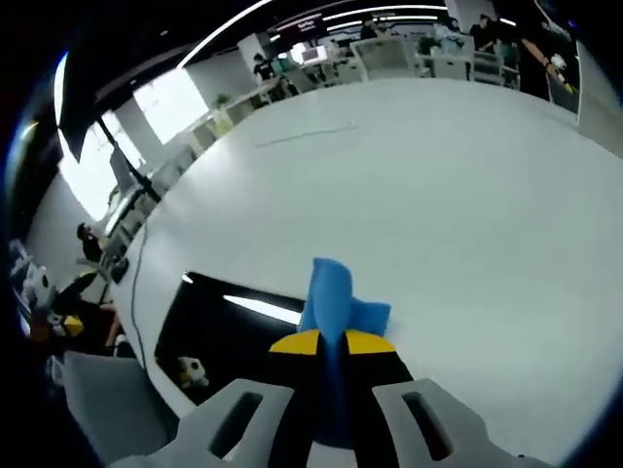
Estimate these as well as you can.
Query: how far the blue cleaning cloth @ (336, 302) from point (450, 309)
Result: It comes to 4.1 in.
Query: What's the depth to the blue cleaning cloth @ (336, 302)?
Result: 4.4 in from the camera.
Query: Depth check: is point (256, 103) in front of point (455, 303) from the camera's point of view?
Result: no
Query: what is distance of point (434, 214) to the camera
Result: 7.8 in, roughly.
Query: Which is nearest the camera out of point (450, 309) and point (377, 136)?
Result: Point (450, 309) sits closer.
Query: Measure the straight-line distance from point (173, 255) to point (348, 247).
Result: They're about 13.4 in apart.
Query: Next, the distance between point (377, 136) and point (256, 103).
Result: That's roughly 176.0 in.
